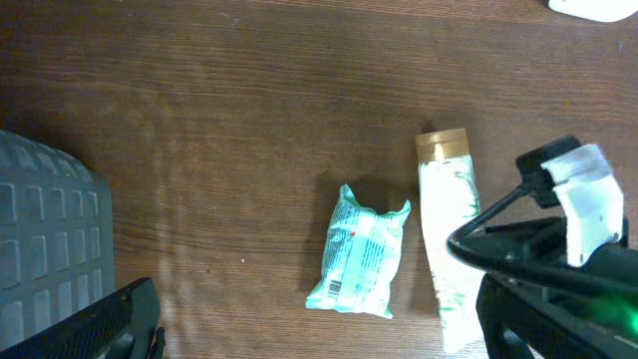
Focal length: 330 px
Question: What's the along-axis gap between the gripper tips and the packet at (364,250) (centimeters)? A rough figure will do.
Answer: 18cm

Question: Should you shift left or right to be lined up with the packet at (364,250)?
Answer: right

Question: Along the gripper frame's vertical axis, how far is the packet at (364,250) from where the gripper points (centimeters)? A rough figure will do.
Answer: 12cm down

